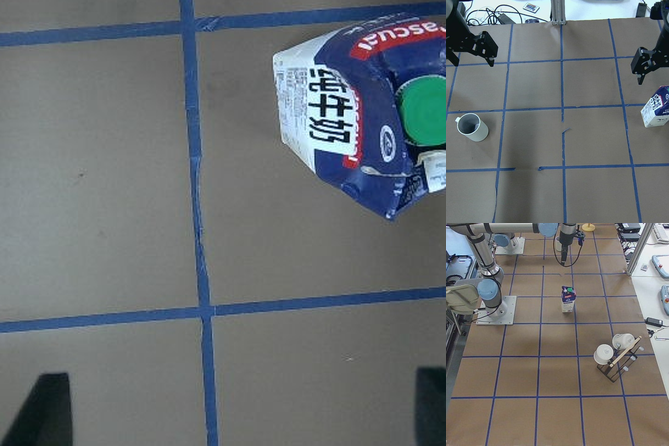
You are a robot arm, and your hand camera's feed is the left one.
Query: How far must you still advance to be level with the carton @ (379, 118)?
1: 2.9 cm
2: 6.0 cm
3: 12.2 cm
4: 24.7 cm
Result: 3
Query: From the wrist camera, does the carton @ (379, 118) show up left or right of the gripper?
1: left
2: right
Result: 2
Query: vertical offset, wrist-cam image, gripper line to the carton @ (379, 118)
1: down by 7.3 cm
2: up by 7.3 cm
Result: 2
